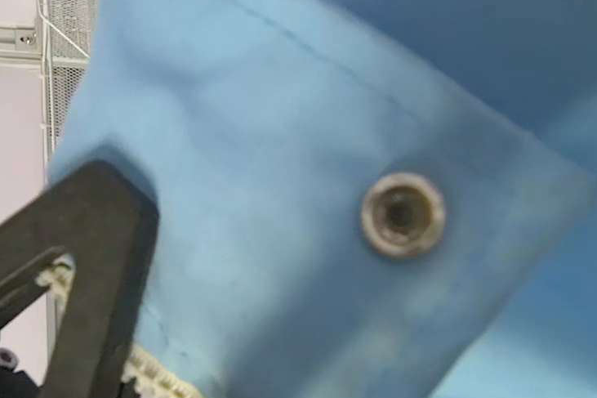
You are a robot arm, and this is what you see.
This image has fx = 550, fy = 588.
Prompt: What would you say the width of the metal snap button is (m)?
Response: 0.012 metres

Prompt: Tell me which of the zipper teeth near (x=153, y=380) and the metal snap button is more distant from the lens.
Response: The zipper teeth

